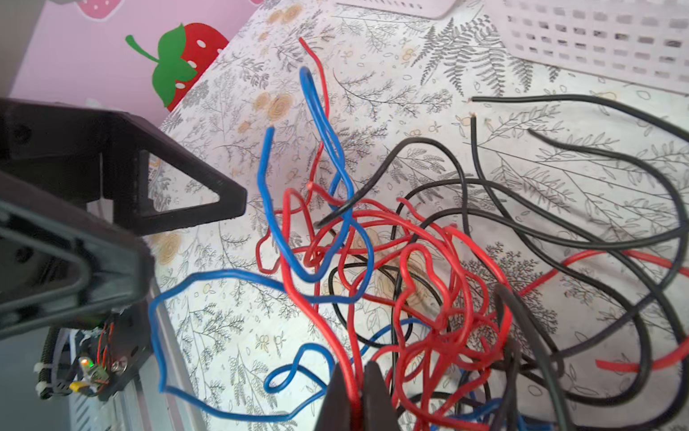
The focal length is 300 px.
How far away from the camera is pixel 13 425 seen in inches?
14.28

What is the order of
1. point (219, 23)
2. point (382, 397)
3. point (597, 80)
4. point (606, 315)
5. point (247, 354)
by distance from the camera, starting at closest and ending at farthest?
point (382, 397) → point (606, 315) → point (597, 80) → point (247, 354) → point (219, 23)

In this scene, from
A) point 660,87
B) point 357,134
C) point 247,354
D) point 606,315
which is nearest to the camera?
point 606,315

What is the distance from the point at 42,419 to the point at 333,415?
0.448 meters

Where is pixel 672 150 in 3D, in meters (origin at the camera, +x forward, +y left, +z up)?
(0.161, -0.186, 0.034)

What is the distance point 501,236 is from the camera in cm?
18.8

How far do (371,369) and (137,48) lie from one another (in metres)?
0.623

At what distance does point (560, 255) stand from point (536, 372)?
0.062 metres

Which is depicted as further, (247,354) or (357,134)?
(357,134)

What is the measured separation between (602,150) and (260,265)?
0.267 metres

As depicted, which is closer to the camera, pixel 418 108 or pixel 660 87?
pixel 660 87

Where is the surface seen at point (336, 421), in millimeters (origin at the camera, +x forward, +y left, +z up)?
(71, 2, -45)

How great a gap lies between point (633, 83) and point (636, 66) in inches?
1.06

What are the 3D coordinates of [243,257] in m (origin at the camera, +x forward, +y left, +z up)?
(0.296, 0.096, -0.037)

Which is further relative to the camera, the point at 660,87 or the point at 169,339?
the point at 169,339

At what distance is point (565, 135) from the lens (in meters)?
0.193

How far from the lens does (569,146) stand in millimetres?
187

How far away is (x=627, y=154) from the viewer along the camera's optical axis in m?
0.171

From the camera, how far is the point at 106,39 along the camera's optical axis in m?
0.481

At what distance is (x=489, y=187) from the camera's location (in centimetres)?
20.3

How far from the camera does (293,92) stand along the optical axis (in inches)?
14.45

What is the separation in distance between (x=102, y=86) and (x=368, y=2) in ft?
1.493

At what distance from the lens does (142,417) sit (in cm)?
27.5
